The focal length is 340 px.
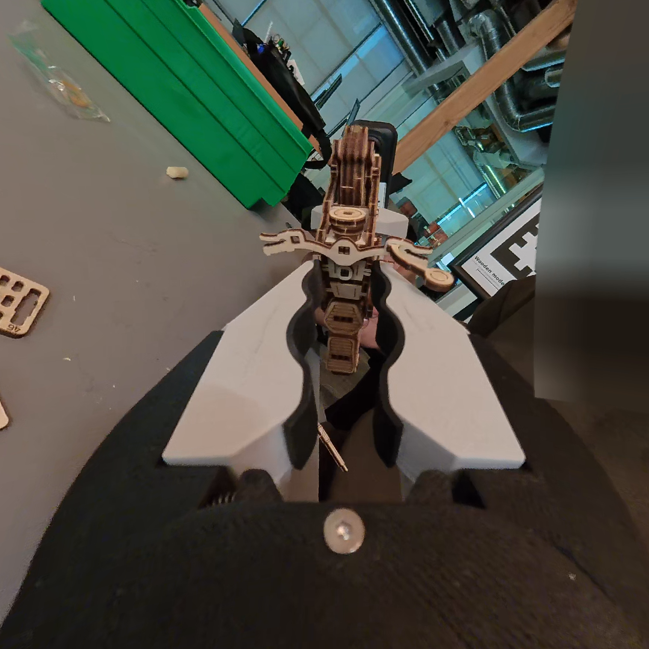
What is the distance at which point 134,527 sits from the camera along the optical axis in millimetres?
59

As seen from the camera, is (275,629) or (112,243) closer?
(275,629)

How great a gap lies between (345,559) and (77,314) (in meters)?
0.163

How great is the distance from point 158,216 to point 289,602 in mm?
272

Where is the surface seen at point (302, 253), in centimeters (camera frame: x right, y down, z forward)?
(-2.9, -10.6, 49.2)

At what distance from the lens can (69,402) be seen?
13.9 centimetres

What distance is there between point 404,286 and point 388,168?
8.82 inches

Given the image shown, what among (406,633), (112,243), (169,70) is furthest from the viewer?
(169,70)

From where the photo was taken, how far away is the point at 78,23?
0.331 meters

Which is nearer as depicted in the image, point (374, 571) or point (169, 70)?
point (374, 571)

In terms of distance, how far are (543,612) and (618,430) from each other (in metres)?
0.209

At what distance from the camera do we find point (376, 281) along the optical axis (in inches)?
4.83

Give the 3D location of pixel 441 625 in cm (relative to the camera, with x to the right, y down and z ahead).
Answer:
(1.5, 3.6, 4.4)

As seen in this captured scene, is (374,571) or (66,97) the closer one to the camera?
(374,571)

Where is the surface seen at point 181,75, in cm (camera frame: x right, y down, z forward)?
(-14.7, -26.0, 34.7)

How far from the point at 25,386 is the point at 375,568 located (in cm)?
13.8

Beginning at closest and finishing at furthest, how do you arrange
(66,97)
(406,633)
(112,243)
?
(406,633), (112,243), (66,97)

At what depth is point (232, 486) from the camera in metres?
0.067

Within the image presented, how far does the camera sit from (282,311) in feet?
0.337

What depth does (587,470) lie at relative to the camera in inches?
2.40

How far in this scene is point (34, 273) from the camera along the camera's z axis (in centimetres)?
15.8

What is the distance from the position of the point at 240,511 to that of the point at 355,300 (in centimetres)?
10.8

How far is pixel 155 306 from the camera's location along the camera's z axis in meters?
0.203
